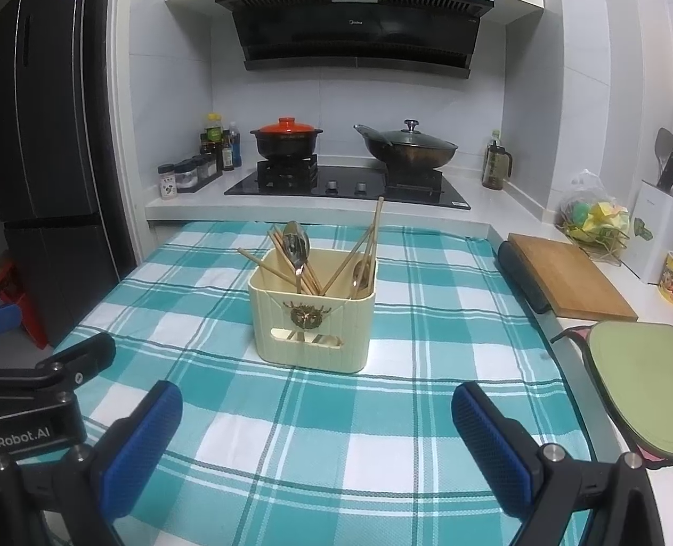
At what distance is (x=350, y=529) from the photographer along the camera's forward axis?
24.7 centimetres

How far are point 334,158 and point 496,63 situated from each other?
0.837m

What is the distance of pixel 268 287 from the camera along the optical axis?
1.521 feet

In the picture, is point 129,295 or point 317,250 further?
point 129,295

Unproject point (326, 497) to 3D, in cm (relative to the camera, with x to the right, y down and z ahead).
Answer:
(-0.7, 22.9, 27.7)

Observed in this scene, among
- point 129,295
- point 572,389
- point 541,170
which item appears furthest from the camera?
point 541,170

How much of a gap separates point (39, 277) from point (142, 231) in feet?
2.547

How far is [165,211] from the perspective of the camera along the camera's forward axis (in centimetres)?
89.1

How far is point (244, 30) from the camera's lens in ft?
3.038

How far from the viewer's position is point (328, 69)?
3.762 ft

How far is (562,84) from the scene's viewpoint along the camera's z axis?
2.172 feet

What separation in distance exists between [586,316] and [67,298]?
5.594 ft

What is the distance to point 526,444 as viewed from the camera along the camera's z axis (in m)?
0.074

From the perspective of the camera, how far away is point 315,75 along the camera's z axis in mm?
1162

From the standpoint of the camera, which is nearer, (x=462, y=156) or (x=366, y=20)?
(x=366, y=20)

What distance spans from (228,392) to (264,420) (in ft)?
0.220

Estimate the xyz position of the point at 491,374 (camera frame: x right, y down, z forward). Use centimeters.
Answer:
(23.1, 14.7, 42.8)

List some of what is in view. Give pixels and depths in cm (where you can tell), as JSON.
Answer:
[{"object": "cream ribbed utensil holder", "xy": [313, 330], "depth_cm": 40.2}, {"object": "green board", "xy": [657, 391]}, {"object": "wooden board", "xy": [569, 277], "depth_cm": 52.9}, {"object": "teal checked tablecloth", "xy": [374, 423], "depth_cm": 36.4}]
